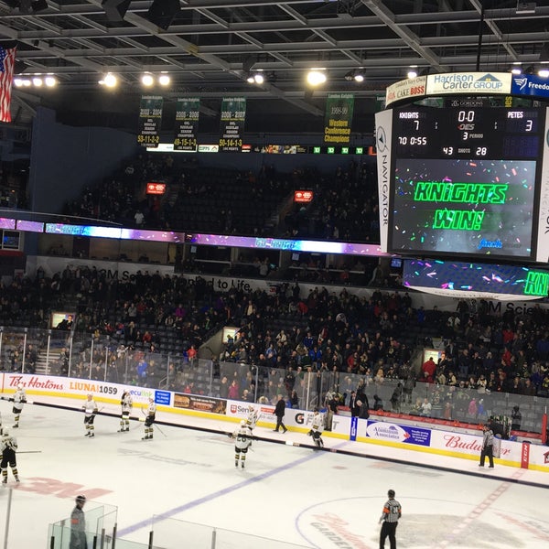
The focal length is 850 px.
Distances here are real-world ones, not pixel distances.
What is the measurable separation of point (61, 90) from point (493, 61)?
65.7 feet

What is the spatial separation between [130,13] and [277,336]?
14.0 m

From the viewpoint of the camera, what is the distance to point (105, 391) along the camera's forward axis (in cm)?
3016

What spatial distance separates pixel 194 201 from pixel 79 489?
74.4ft

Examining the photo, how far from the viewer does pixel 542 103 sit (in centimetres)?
1505

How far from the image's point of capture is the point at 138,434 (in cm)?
2552

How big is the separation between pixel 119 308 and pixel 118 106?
30.1ft

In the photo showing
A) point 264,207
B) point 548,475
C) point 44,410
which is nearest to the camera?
point 548,475

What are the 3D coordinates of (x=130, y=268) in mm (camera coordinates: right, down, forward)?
(-6845, -282, 40438)

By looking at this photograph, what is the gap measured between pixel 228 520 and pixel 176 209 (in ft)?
79.5

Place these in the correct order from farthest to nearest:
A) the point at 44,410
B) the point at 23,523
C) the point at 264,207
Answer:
1. the point at 264,207
2. the point at 44,410
3. the point at 23,523

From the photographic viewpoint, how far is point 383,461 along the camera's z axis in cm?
2381

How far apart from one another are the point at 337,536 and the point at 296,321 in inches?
690

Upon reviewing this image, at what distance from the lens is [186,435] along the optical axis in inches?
1006

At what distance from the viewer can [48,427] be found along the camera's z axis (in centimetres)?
2520

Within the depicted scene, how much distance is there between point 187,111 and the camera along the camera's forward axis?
2544 centimetres

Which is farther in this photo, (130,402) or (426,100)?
(130,402)

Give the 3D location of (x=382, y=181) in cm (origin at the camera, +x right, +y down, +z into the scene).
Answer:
(207, -177, 1623)

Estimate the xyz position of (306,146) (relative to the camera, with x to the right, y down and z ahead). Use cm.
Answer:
(111, -450, 3002)

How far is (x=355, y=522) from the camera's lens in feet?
57.1

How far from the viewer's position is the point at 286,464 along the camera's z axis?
74.4 ft

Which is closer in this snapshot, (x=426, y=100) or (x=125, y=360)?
(x=426, y=100)

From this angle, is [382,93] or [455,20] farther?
[382,93]
